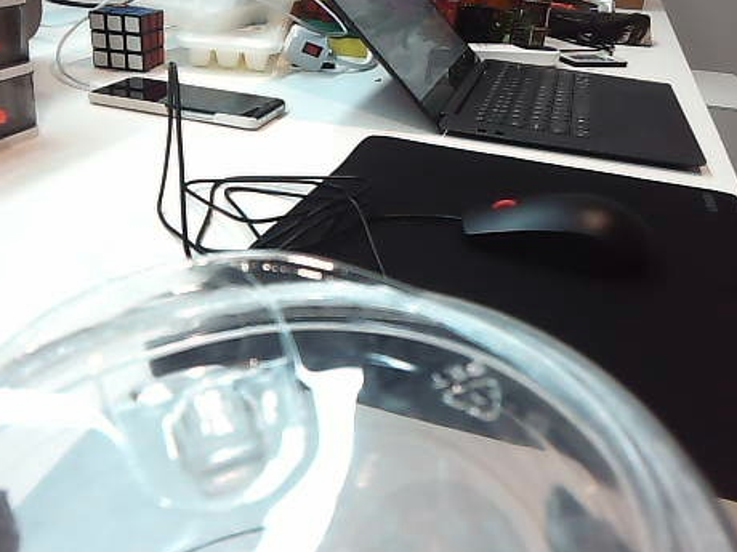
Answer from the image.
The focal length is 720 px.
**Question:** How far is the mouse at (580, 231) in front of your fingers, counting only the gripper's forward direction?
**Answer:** 29.1 centimetres

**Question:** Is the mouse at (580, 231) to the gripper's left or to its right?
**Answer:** right

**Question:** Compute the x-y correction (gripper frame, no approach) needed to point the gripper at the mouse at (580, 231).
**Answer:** right 13.7 centimetres / down 11.8 centimetres

